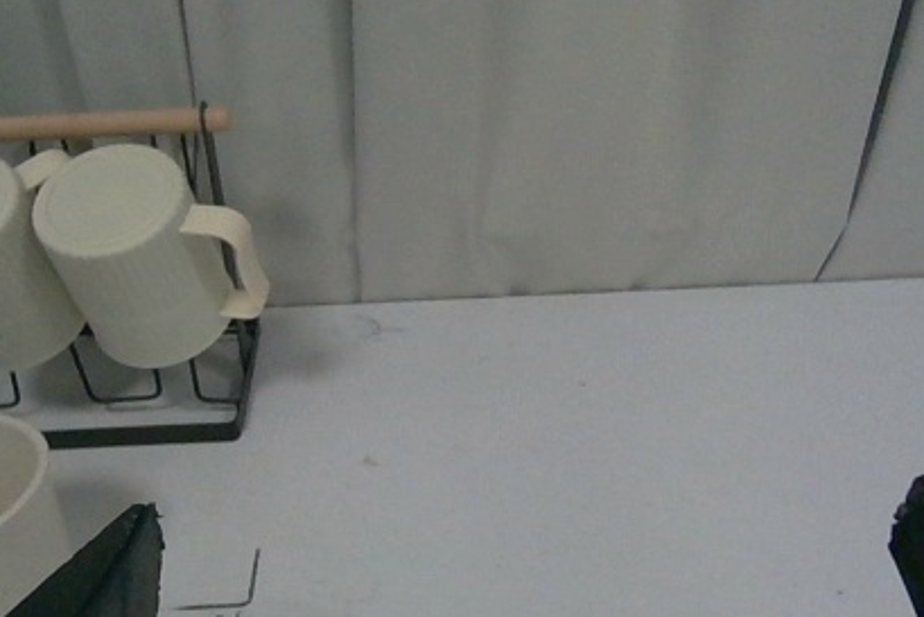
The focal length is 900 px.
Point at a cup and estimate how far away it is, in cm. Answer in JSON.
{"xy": [134, 249], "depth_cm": 41.9}
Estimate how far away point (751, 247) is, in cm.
63.2
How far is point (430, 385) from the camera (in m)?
0.57
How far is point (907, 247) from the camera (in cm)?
63.7
